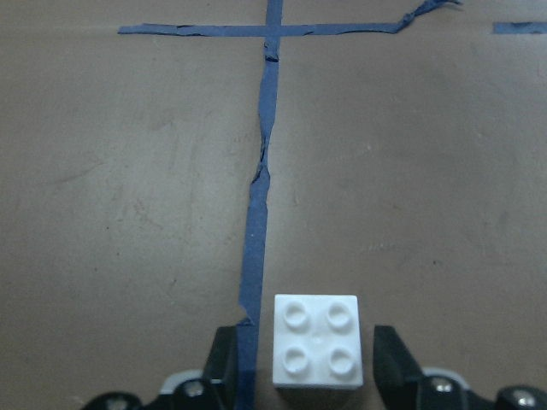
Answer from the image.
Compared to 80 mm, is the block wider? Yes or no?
no
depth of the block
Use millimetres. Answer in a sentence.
From the lens, the block is about 147 mm away.
